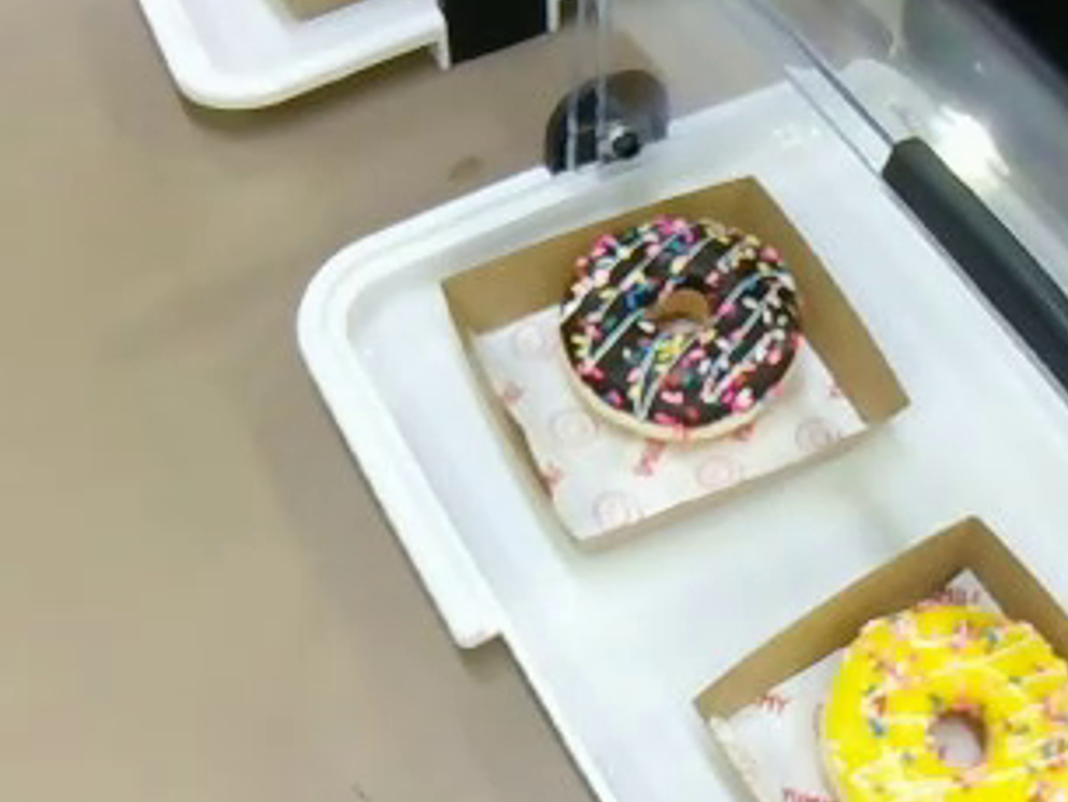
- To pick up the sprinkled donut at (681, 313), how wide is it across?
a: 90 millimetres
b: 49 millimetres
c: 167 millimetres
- a
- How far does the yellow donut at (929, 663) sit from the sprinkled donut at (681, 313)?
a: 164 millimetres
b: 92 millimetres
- a
